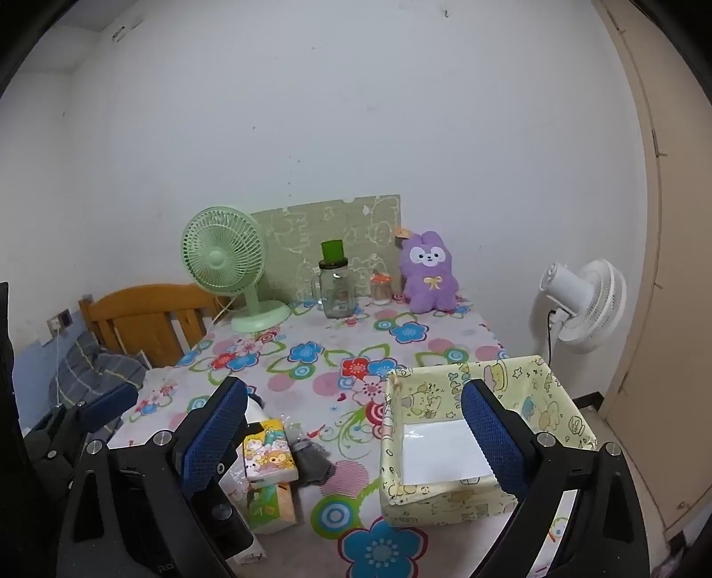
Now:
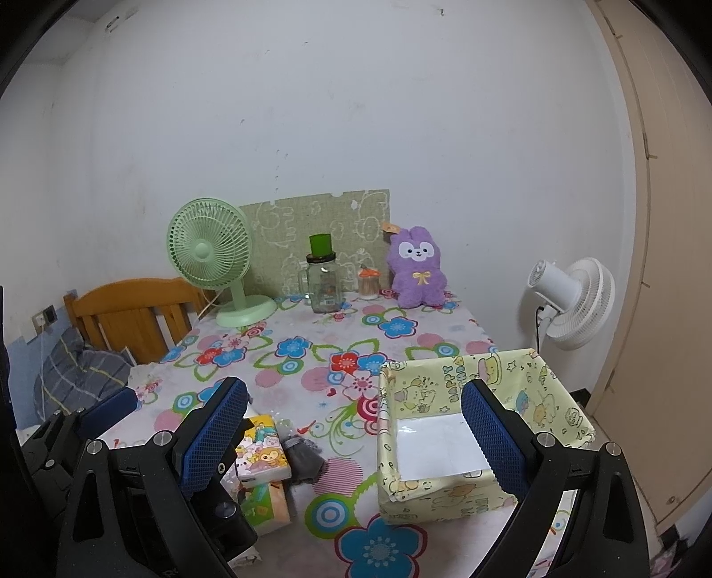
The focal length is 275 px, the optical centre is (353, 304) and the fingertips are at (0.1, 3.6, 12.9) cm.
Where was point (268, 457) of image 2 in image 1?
[276, 459]
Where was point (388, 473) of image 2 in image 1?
[388, 477]
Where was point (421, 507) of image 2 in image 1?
[420, 511]
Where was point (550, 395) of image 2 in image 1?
[555, 402]
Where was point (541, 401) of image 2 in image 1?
[546, 408]
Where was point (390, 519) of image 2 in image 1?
[392, 521]
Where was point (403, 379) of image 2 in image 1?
[410, 385]
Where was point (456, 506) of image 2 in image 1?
[456, 511]
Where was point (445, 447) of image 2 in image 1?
[451, 452]
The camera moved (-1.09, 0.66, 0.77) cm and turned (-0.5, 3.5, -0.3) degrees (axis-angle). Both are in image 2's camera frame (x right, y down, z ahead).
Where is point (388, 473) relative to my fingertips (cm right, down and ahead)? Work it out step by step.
In image 1: (388, 477)
Lens distortion: large, but it mostly cancels out here
Corrected for the turn = (388, 477) rotated by (0.5, -3.5, 0.3) degrees = (370, 473)
Shift in x = 370 − 388 = -18 px
Pixels from centre = 370 − 353 = 17 px
Depth = (focal length × move right − pixels from centre × move ahead) / shift = (275 × (-1.09) − 17 × 0.77) / (-18) = (-299.75 − 13.09) / (-18) = -312.84 / (-18) = 17.4 cm
Right of the camera ≈ 2.5 cm
Down from the camera ≈ 12.4 cm
Offset = (right, down, depth) − fingertips = (2.5, 12.4, 17.4) − (0.1, 3.6, 12.9) = (2.4, 8.8, 4.5) cm
Would the fingertips close on that exact spot? no
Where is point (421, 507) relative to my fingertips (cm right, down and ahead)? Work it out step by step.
In image 1: (420, 511)
Lens distortion: large, but it mostly cancels out here
Corrected for the turn = (420, 511) rotated by (0.5, -3.5, 0.3) degrees = (401, 505)
Shift in x = 401 − 421 = -20 px
Pixels from centre = 401 − 353 = 48 px
Depth = (focal length × move right − pixels from centre × move ahead) / shift = (275 × (-1.09) − 48 × 0.77) / (-20) = (-299.75 − 36.96) / (-20) = -336.71 / (-20) = 16.8 cm
Right of the camera ≈ 5.3 cm
Down from the camera ≈ 16.0 cm
Offset = (right, down, depth) − fingertips = (5.3, 16.0, 16.8) − (0.1, 3.6, 12.9) = (5.2, 12.4, 3.9) cm
Would the fingertips close on that exact spot? no
